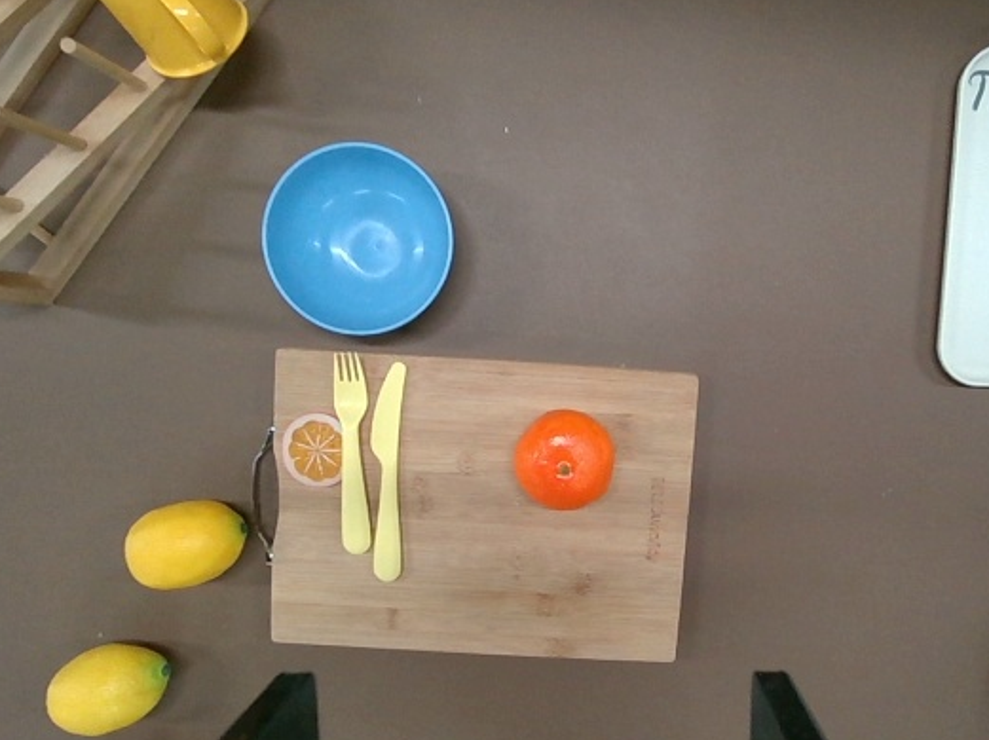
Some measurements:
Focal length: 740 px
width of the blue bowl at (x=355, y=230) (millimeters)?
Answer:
134 millimeters
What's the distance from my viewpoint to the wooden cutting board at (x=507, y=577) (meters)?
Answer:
0.59 meters
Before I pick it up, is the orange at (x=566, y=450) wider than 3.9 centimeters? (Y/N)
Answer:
Y
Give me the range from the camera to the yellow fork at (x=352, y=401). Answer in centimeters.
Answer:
57 centimeters
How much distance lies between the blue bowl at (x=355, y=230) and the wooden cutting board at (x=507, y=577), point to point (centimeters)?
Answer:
30 centimeters
